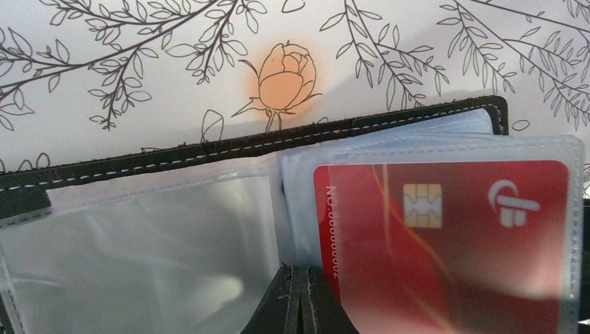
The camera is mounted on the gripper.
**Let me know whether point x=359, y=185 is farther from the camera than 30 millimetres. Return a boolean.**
True

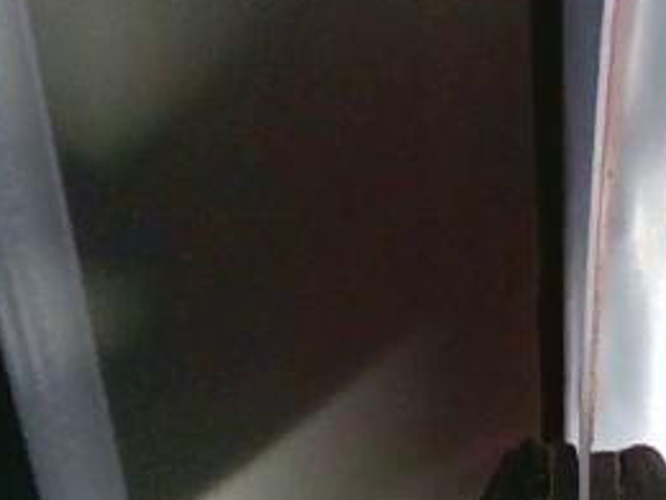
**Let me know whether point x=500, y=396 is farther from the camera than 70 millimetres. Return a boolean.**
True

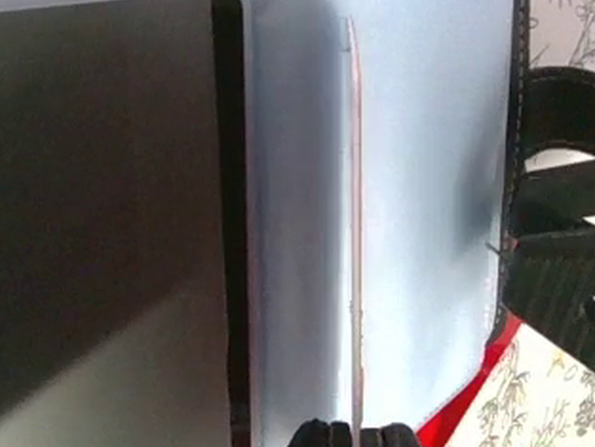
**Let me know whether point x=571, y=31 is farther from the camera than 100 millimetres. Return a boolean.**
True

